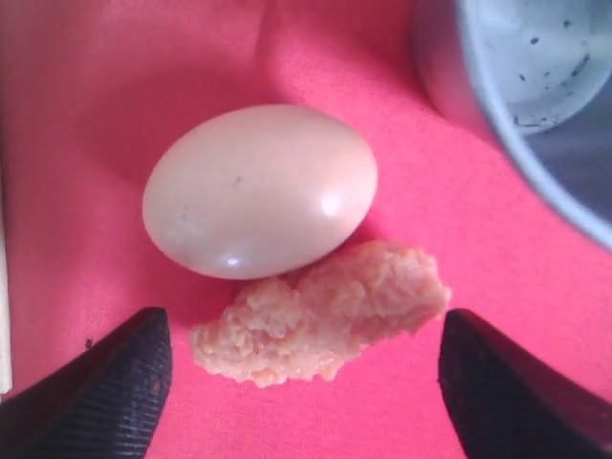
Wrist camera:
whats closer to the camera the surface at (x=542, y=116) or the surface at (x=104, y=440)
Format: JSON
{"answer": "surface at (x=104, y=440)"}

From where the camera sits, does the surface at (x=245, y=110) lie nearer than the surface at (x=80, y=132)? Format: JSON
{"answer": true}

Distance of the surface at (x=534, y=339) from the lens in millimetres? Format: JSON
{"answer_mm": 149}

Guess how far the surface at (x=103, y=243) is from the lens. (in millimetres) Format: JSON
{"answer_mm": 145}

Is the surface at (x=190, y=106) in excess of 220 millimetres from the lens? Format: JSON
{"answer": false}

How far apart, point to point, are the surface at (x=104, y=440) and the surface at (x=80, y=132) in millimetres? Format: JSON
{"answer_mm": 87}

